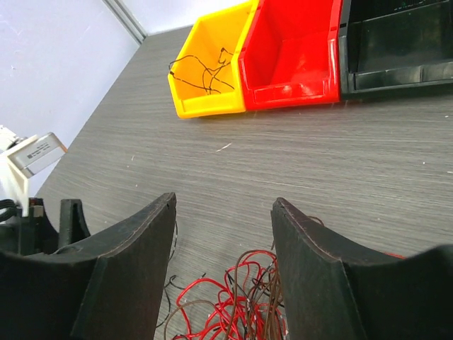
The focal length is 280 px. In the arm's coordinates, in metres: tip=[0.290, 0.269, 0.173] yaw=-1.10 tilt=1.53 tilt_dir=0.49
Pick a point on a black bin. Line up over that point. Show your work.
Black bin: pixel (395, 42)
Going straight down, the gripper lands at: (302, 278)
Error right in the picture ~ 0.167 m
Error up in the picture ~ 0.260 m
Picture right, in the arm's axes = (cos(yaw), sin(yaw)) = (cos(-1.10), sin(-1.10)) = (0.454, -0.891)
Picture up, in the arm's axes = (-sin(yaw), cos(yaw)) = (0.891, 0.454)
Move = error right * picture right + error up * picture up = 0.167 * (0.454, -0.891) + 0.260 * (0.891, 0.454) = (0.307, -0.031) m
New position = tip + move = (0.290, 0.269) + (0.307, -0.031) = (0.597, 0.238) m
Length of the move = sqrt(0.307**2 + (-0.031)**2) = 0.309 m
Already lined up (within 0.02 m)? 0.309 >= 0.02, so no
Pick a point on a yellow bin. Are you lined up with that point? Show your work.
Yellow bin: pixel (203, 76)
Going straight down, the gripper lands at: (302, 278)
Error right in the picture ~ -0.101 m
Error up in the picture ~ 0.329 m
Picture right, in the arm's axes = (cos(yaw), sin(yaw)) = (cos(-1.10), sin(-1.10)) = (0.454, -0.891)
Picture up, in the arm's axes = (-sin(yaw), cos(yaw)) = (0.891, 0.454)
Move = error right * picture right + error up * picture up = -0.101 * (0.454, -0.891) + 0.329 * (0.891, 0.454) = (0.247, 0.239) m
New position = tip + move = (0.290, 0.269) + (0.247, 0.239) = (0.537, 0.508) m
Length of the move = sqrt(0.247**2 + 0.239**2) = 0.344 m
Lined up (within 0.02 m)? 0.344 >= 0.02, so no
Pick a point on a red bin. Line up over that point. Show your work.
Red bin: pixel (288, 57)
Going straight down, the gripper lands at: (302, 278)
Error right in the picture ~ 0.037 m, after correcting for the viewing angle (in raw pixels, the point is left of the landing spot)
Error up in the picture ~ 0.320 m
Picture right, in the arm's axes = (cos(yaw), sin(yaw)) = (cos(-1.10), sin(-1.10)) = (0.454, -0.891)
Picture up, in the arm's axes = (-sin(yaw), cos(yaw)) = (0.891, 0.454)
Move = error right * picture right + error up * picture up = 0.037 * (0.454, -0.891) + 0.320 * (0.891, 0.454) = (0.302, 0.112) m
New position = tip + move = (0.290, 0.269) + (0.302, 0.112) = (0.592, 0.381) m
Length of the move = sqrt(0.302**2 + 0.112**2) = 0.322 m
Already lined up (within 0.02 m)? 0.322 >= 0.02, so no
